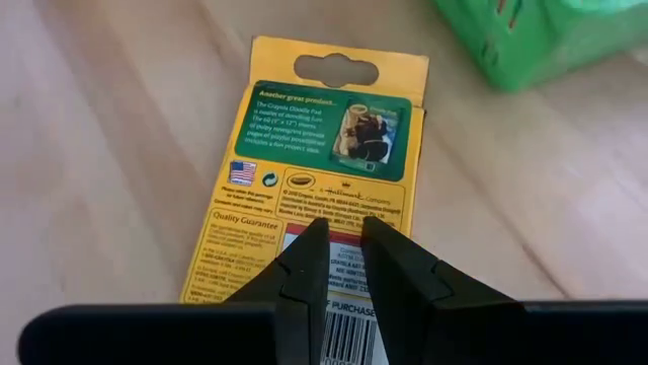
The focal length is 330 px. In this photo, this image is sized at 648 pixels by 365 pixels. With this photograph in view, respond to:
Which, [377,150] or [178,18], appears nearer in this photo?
[377,150]

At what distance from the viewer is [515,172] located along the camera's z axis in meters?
0.122

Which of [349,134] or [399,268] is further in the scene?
[349,134]

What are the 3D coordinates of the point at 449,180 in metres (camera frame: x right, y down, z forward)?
(0.047, -0.001, 0.123)

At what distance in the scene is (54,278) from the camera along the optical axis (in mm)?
121

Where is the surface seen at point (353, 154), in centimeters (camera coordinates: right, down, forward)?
(1.1, -1.0, 12.2)

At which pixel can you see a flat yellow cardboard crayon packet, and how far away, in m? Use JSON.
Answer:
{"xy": [319, 167], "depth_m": 0.124}

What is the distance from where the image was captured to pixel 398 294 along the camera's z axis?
0.249ft

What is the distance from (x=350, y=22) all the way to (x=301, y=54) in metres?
0.031

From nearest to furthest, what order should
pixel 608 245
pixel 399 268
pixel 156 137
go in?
pixel 399 268
pixel 608 245
pixel 156 137

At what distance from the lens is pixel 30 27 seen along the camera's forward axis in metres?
0.161

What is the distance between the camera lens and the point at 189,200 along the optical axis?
12.7 centimetres

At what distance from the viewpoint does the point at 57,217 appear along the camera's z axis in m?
0.129

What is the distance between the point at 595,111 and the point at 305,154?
0.375 ft

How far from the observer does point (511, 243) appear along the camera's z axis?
0.374ft

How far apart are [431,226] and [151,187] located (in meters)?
0.108

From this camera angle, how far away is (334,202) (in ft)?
0.393

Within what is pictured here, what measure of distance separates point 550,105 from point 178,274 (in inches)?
6.14
